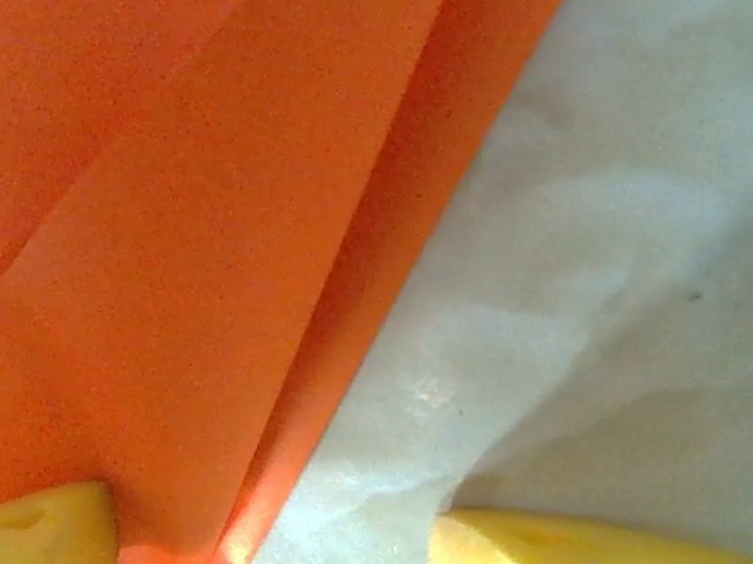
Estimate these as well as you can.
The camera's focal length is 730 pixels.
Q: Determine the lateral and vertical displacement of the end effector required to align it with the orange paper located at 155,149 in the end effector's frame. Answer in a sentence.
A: It needs 1.6 cm to the left and 4.9 cm up.
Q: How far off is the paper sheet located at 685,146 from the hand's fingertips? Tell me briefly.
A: About 6.3 cm.
